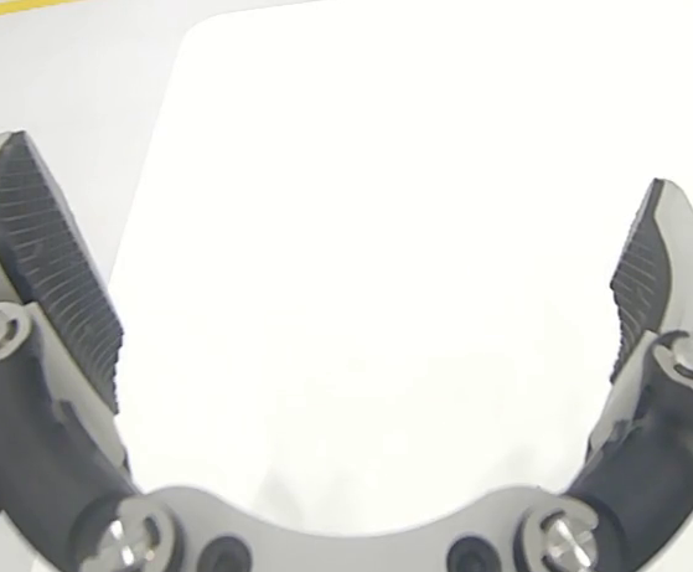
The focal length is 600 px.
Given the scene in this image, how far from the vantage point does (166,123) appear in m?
0.367

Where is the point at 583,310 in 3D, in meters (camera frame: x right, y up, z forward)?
(0.102, -0.011, 0.259)

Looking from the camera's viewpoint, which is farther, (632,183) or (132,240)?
(132,240)

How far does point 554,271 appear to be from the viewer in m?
0.271

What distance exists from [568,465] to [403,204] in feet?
0.459

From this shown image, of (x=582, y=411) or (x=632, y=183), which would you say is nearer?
(x=582, y=411)

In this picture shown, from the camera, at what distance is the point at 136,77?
1.511 meters

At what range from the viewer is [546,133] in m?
0.313

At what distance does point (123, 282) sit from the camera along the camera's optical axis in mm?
308

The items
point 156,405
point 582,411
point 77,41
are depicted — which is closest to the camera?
point 582,411

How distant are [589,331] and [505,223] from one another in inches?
2.53

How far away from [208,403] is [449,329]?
10.8cm

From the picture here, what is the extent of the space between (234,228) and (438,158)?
0.115 m

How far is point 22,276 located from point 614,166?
0.282m

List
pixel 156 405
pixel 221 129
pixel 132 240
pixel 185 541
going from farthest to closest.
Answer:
pixel 221 129
pixel 132 240
pixel 156 405
pixel 185 541

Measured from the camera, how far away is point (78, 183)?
133.4 centimetres

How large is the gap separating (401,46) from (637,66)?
14.7cm

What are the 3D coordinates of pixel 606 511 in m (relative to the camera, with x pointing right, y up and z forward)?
(0.030, -0.025, 0.072)

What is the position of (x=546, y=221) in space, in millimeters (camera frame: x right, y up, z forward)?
(97, 31, 285)

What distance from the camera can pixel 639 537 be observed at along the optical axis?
7.1 cm

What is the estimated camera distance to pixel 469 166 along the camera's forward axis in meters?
0.310

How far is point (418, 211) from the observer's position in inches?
11.83

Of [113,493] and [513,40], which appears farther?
[513,40]
